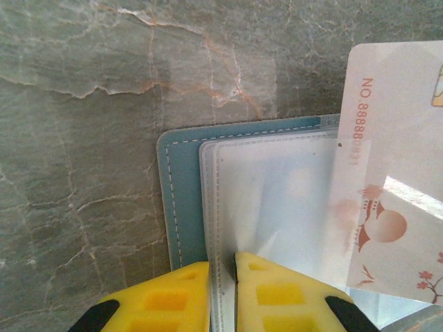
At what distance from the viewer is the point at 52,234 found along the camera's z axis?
8.1cm

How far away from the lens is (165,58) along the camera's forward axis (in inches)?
3.14

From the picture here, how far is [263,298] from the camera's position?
6.8 cm

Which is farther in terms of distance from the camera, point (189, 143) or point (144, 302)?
point (189, 143)

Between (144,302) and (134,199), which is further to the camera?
(134,199)

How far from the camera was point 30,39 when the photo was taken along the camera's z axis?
68mm

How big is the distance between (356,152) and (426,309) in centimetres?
13.4

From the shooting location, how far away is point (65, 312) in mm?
87

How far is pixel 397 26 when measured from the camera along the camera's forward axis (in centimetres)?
10.4

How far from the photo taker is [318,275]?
10.7 cm

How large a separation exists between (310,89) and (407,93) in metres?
0.031

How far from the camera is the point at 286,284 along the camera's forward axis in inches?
2.68

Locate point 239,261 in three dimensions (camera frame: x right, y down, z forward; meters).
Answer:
(0.006, 0.028, 0.081)

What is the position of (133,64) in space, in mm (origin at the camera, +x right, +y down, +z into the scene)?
(-24, -29, 77)

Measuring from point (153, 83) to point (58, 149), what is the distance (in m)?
0.033

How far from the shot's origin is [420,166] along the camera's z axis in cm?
8.1

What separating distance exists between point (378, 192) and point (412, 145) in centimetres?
1.7

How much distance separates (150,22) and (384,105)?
0.231ft

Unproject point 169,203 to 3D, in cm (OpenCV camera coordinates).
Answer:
(-1.6, 1.2, 8.9)
